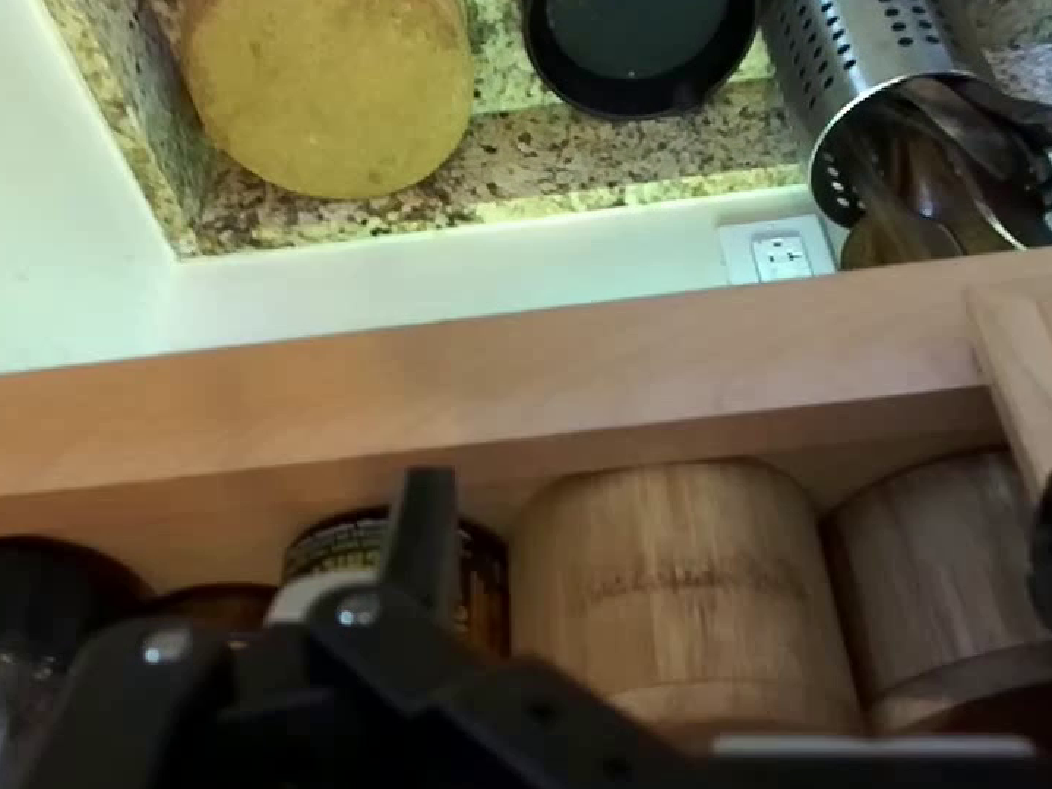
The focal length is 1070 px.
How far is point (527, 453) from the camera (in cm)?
26.4
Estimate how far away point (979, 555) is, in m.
0.26
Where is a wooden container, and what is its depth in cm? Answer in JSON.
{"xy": [670, 584], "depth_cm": 25.0}
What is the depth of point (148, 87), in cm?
70.8
